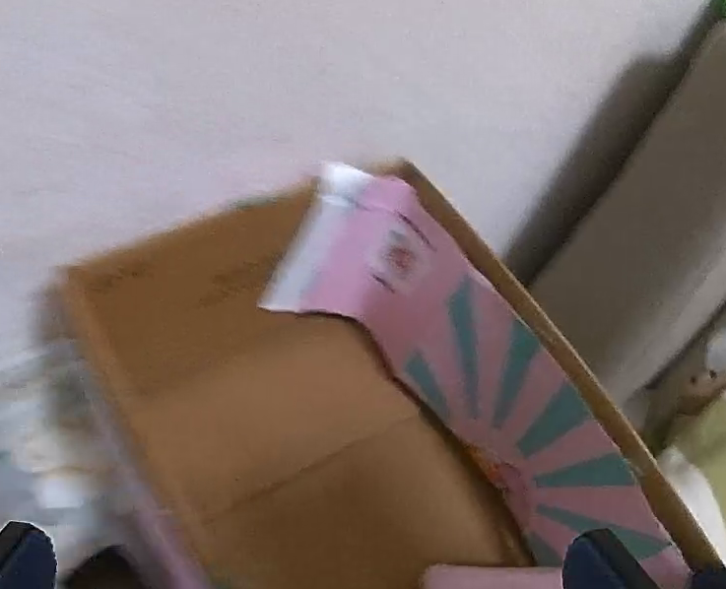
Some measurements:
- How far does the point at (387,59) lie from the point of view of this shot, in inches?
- roughly 9.9 in
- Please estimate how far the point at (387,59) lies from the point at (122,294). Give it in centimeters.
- roughly 15.3 cm
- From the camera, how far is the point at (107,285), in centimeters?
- roughly 23.9 cm
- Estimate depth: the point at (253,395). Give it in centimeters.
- roughly 28.3 cm
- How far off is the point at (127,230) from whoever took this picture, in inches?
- roughly 9.5 in
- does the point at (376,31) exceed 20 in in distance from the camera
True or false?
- false
